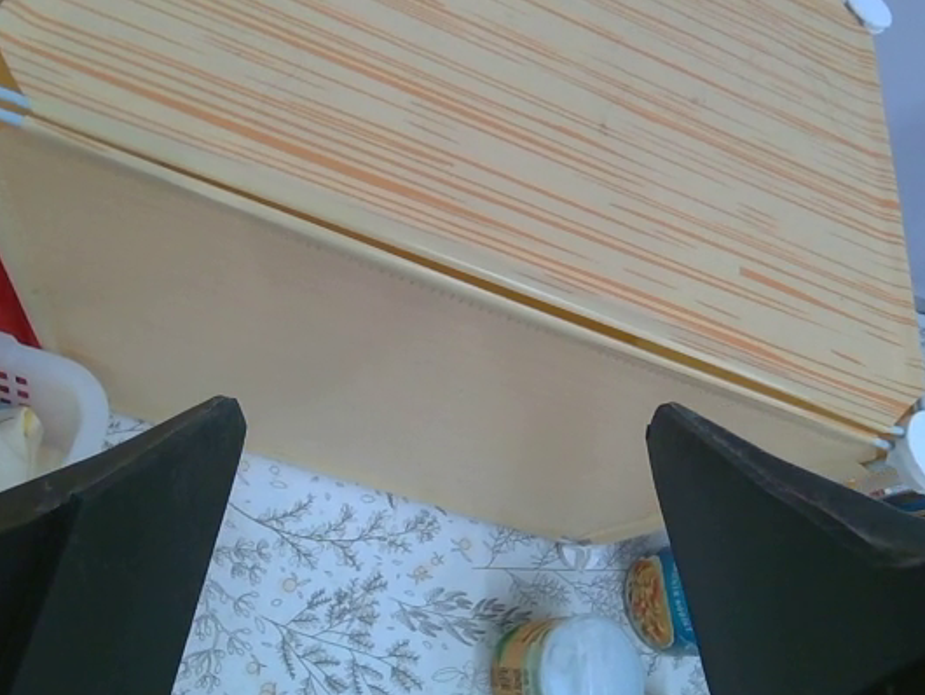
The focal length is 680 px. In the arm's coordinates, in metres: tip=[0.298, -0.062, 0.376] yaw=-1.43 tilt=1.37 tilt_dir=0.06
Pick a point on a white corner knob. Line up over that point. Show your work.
White corner knob: at (866, 6)
Going straight down, the gripper lands at: (245, 596)
Offset right in the picture ≈ 0.301 m
Offset up in the picture ≈ 0.327 m
Picture right, in the arm's axes = (cos(yaw), sin(yaw)) = (cos(-1.43), sin(-1.43)) = (0.140, -0.990)
Picture up, in the arm's axes = (-sin(yaw), cos(yaw)) = (0.990, 0.140)
Move = offset right × picture right + offset up × picture up = 0.301 × (0.140, -0.990) + 0.327 × (0.990, 0.140) = (0.366, -0.252) m
New position = tip + move = (0.298, -0.062) + (0.366, -0.252) = (0.664, -0.314) m
Distance to move = √(0.366² + (-0.252)²) = 0.444 m
Lined up before moving (within 0.02 m)? 0.444 ≥ 0.02, so no
